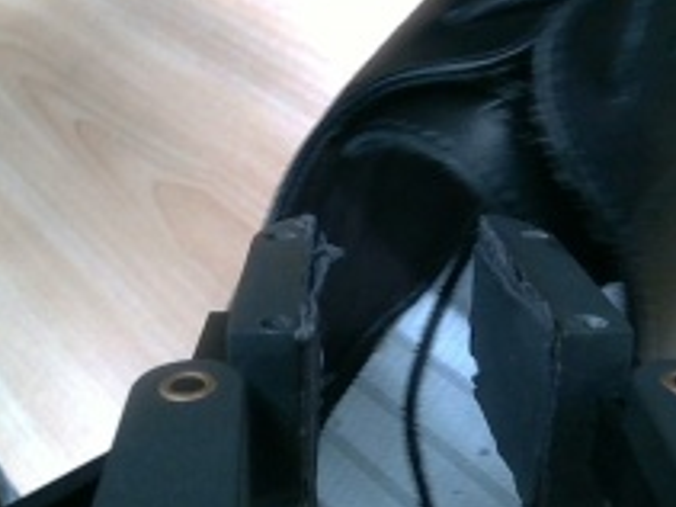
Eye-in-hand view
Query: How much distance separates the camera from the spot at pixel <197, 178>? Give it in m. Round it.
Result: 0.27
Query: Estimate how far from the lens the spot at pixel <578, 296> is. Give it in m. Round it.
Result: 0.08
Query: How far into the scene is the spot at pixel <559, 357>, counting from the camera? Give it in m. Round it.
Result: 0.07
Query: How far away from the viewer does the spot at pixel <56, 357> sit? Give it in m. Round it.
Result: 0.28
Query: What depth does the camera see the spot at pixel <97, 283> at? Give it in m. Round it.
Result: 0.28
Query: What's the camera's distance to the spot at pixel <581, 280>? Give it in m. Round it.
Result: 0.08
